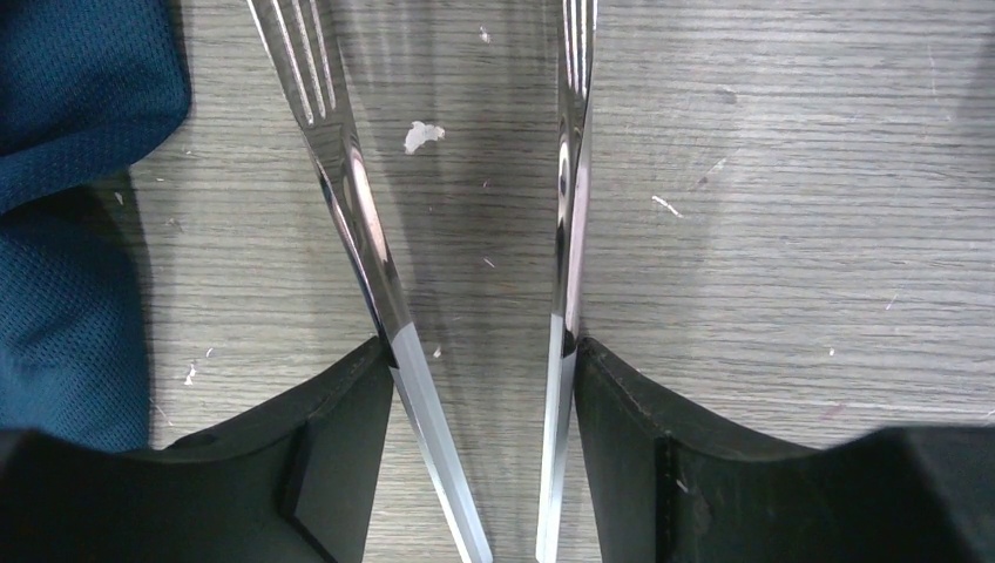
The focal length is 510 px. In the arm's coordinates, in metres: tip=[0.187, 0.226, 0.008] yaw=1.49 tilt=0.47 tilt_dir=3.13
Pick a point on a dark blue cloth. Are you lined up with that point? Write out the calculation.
Dark blue cloth: pixel (94, 87)
Spot straight below the gripper: (481, 346)
Gap right in the image ≈ -0.088 m
Gap up in the image ≈ 0.072 m
Image right, in the arm's axes = (cos(yaw), sin(yaw)) = (cos(1.49), sin(1.49)) = (0.081, 0.997)
Image up, in the arm's axes = (-sin(yaw), cos(yaw)) = (-0.997, 0.081)
Move = gap right · image right + gap up · image up = -0.088 · (0.081, 0.997) + 0.072 · (-0.997, 0.081) = (-0.079, -0.082) m
New position = tip + move = (0.187, 0.226) + (-0.079, -0.082) = (0.108, 0.144) m
Length of the move = √((-0.079)² + (-0.082)²) = 0.114 m
Lined up (within 0.02 m)? 0.114 ≥ 0.02, so no
